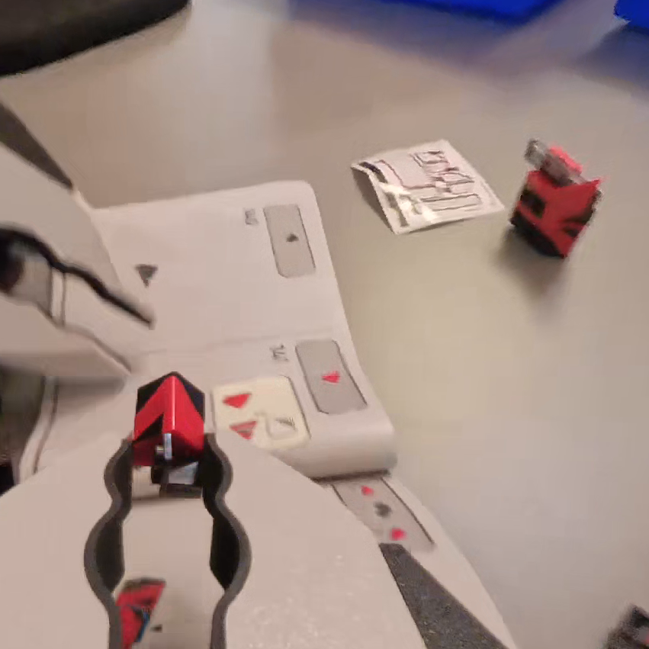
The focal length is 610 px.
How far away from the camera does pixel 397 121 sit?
1.310 feet

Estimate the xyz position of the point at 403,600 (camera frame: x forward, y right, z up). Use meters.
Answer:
(0.083, 0.011, -0.038)

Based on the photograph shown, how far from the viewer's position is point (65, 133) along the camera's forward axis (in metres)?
0.400

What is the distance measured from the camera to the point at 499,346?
0.893 ft

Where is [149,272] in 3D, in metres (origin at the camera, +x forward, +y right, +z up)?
(0.297, -0.084, 0.023)

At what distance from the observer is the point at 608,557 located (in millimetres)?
205

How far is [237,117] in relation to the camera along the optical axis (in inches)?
16.07

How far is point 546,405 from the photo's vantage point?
0.251 meters

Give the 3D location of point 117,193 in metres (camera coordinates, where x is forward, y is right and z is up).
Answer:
(0.351, -0.116, 0.070)

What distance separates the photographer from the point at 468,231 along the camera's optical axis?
32.7 centimetres

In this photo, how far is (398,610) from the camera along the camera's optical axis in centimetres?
8.1

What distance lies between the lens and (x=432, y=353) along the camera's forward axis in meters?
0.268
